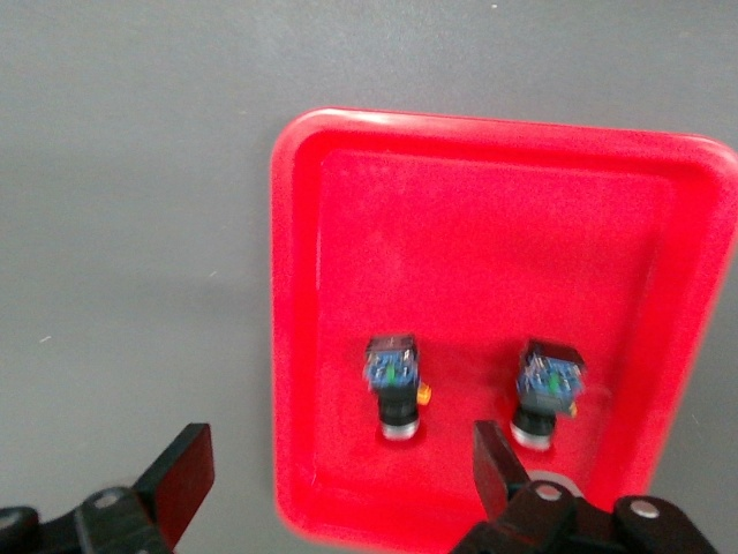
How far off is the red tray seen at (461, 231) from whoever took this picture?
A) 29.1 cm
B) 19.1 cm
A)
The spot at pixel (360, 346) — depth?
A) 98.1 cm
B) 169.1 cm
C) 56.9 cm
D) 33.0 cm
D)
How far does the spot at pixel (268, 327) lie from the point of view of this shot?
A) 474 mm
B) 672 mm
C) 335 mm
C)
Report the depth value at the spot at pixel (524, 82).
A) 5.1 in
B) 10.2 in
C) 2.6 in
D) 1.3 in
B)
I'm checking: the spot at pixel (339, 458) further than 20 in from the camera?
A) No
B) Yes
A)
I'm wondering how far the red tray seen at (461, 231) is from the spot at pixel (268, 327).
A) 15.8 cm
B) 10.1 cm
A)
